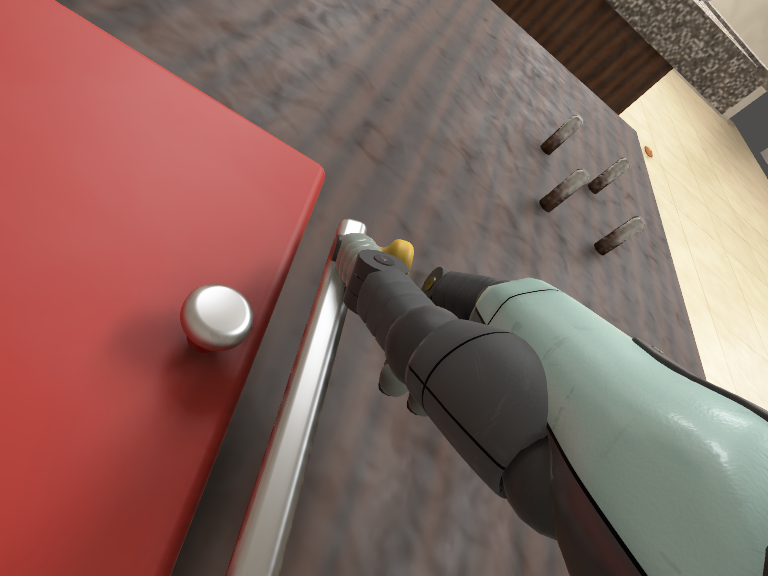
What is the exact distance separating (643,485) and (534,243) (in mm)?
396

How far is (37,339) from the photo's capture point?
12.4 cm

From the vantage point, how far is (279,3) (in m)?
0.417

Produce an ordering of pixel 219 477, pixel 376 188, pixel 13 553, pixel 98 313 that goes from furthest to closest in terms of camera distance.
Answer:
pixel 376 188, pixel 219 477, pixel 98 313, pixel 13 553

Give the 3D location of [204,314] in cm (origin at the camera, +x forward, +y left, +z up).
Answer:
(13.3, 4.9, -0.7)

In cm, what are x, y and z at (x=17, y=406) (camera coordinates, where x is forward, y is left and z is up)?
(11.5, 8.6, -2.8)

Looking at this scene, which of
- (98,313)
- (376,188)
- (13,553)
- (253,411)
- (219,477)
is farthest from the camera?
(376,188)

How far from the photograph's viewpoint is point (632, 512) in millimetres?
69

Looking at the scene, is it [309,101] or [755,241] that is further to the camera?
[755,241]

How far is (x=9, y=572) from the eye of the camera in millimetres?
100

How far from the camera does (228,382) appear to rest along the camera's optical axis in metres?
0.146

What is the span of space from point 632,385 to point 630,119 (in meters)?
5.176

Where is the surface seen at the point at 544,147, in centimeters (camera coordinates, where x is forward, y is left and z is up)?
(57.7, -19.0, 16.6)

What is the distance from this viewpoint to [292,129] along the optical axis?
1.106ft

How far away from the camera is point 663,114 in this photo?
5.519m

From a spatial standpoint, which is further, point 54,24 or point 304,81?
point 304,81

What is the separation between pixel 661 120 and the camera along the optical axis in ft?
17.306

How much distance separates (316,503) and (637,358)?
0.162 m

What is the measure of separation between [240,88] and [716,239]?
4602mm

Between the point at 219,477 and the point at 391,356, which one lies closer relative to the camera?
the point at 391,356

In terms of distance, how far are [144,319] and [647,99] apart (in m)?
6.461

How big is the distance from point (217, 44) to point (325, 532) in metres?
0.317

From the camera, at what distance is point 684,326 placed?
0.542 metres
